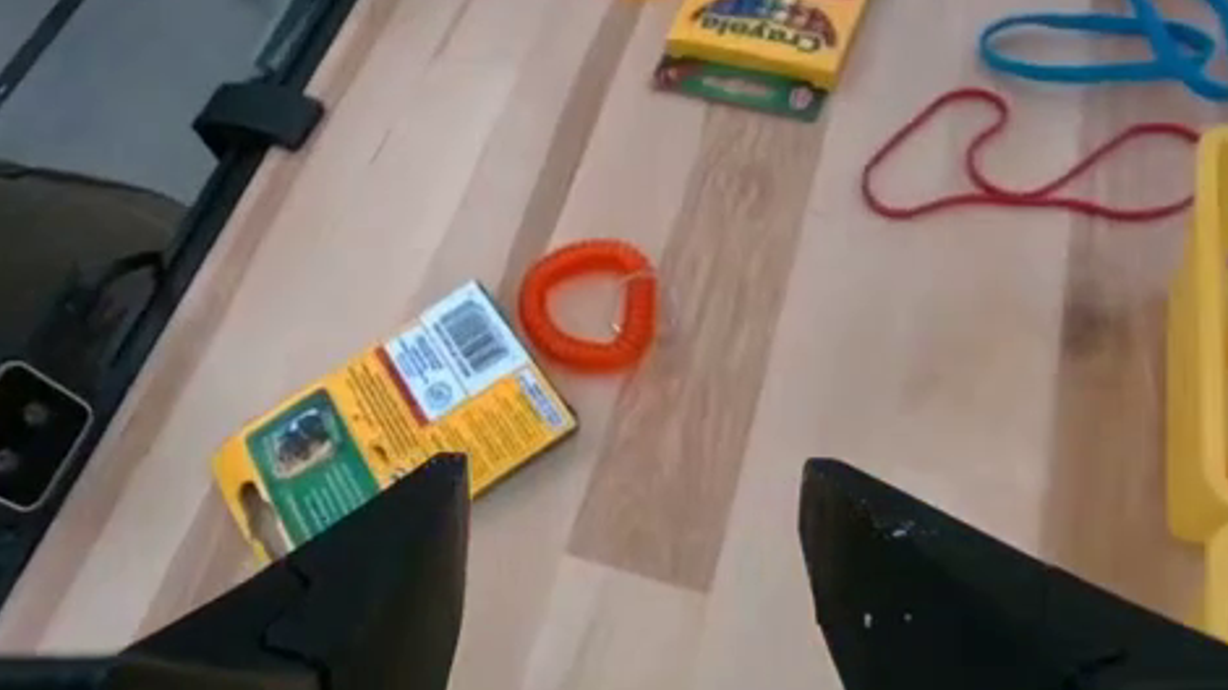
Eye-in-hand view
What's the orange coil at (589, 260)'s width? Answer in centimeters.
About 4.9 cm across.

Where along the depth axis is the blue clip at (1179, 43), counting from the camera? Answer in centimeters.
It's 31.7 cm away.

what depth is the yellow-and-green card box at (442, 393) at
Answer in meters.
0.289 m, roughly.

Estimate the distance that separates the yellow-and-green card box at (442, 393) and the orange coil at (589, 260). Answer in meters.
About 0.073 m.

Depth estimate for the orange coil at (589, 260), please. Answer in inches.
Somewhere near 12.3 in.

